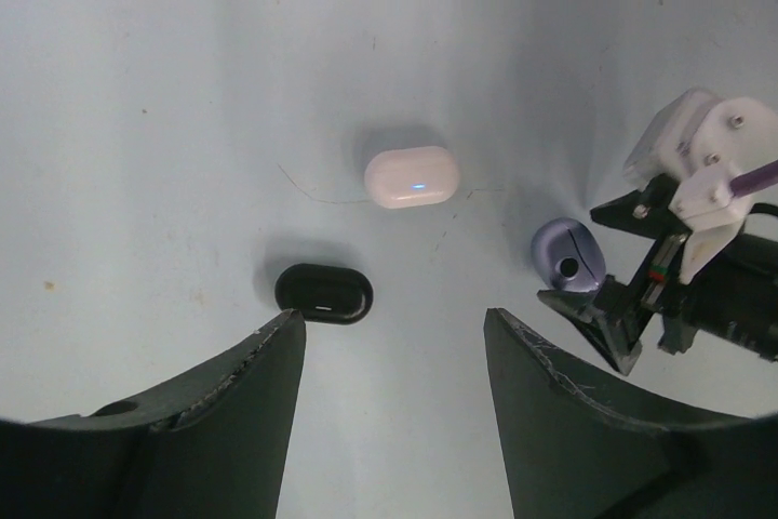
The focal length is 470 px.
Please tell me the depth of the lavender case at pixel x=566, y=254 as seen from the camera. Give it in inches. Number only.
13.1
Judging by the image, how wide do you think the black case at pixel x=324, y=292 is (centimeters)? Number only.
3.8
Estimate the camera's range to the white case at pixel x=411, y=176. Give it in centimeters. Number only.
31.3
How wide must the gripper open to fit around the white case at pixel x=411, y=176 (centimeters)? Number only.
3.9
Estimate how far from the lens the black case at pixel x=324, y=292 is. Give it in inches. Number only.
12.4
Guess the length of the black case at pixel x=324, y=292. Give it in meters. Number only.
0.067
